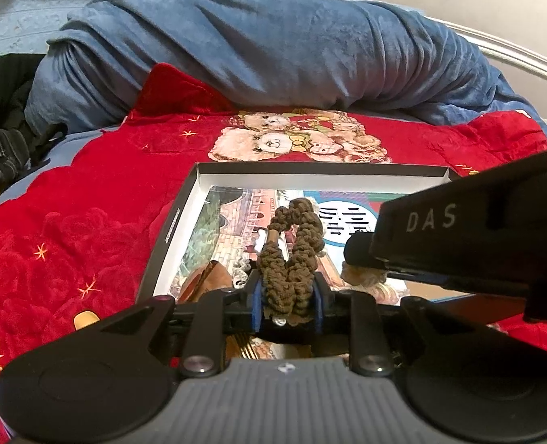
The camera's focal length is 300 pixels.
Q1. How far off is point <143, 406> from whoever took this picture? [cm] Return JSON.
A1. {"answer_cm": 4.6}

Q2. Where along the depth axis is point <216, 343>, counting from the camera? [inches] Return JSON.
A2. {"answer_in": 2.8}

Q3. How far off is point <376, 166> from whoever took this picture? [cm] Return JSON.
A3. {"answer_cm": 34.0}

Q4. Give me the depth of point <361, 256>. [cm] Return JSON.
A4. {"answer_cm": 14.6}

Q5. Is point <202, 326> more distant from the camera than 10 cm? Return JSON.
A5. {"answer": false}

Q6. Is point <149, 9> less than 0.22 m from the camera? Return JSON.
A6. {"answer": false}

